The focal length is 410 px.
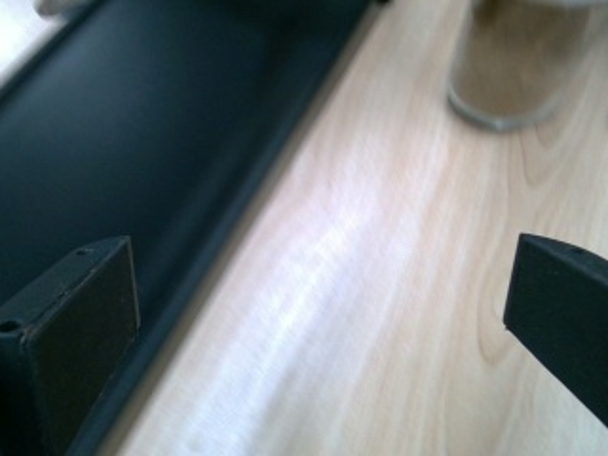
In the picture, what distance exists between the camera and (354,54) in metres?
0.299

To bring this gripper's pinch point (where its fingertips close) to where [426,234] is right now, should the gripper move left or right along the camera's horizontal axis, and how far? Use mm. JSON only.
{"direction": "right", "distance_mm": 65}

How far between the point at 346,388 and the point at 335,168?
127mm

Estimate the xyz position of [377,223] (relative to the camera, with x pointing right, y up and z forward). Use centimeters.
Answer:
(4.1, 0.3, 23.7)

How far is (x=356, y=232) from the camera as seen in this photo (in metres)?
0.234

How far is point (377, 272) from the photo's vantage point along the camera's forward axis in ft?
0.730

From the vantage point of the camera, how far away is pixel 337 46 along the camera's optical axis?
29.6 cm

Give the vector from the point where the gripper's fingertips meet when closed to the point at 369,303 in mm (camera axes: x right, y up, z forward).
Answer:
(32, -31, 101)

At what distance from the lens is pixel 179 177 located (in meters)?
0.249

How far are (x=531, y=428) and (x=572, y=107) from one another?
7.85 inches

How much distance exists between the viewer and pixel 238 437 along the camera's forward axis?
186 mm

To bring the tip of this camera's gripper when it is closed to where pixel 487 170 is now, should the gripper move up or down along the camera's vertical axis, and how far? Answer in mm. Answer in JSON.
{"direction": "up", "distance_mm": 42}

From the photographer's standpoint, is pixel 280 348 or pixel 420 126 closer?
pixel 280 348

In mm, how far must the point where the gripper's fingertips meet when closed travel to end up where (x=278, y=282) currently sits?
110

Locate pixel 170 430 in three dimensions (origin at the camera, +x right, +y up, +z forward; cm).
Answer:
(-6.3, -9.5, 18.8)

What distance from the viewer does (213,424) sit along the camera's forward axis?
18.9cm

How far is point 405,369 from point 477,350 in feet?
0.119

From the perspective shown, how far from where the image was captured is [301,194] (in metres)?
0.247

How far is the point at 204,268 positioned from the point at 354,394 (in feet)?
0.330

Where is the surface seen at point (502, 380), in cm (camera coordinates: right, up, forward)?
(9.2, -7.1, 19.6)

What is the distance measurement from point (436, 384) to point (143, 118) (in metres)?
0.236

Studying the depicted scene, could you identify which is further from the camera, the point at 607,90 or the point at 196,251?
the point at 607,90

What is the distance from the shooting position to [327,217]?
0.784ft

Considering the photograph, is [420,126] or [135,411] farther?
[420,126]

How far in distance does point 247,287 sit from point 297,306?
0.029 meters
